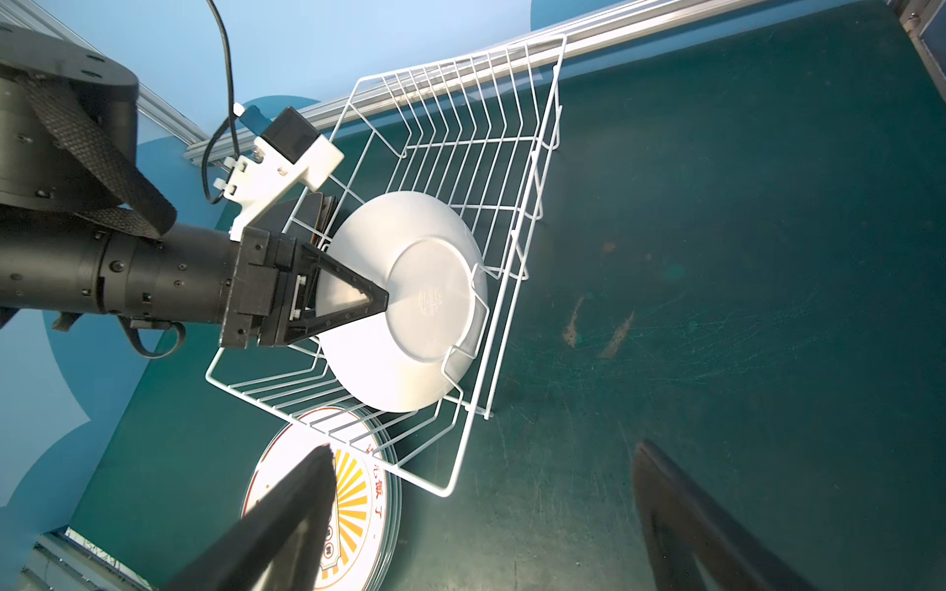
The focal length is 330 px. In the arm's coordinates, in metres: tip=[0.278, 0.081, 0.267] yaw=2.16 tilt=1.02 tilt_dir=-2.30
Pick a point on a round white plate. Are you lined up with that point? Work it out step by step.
Round white plate: at (402, 241)
Spot straight below the gripper: (578, 460)
Gap right in the image ≈ -0.097 m
Gap up in the image ≈ 0.147 m
Image right, in the arm's axes = (cos(yaw), sin(yaw)) = (cos(2.16), sin(2.16)) = (-0.556, 0.831)
Image up, in the arm's axes = (-sin(yaw), cos(yaw)) = (-0.831, -0.556)
Move = gap right × image right + gap up × image up = -0.097 × (-0.556, 0.831) + 0.147 × (-0.831, -0.556) = (-0.068, -0.162) m
New position = tip + move = (0.278, 0.081) + (-0.068, -0.162) = (0.210, -0.081) m
Distance to move = √((-0.068)² + (-0.162)²) = 0.176 m
Lined up (within 0.02 m)? 0.176 ≥ 0.02, so no
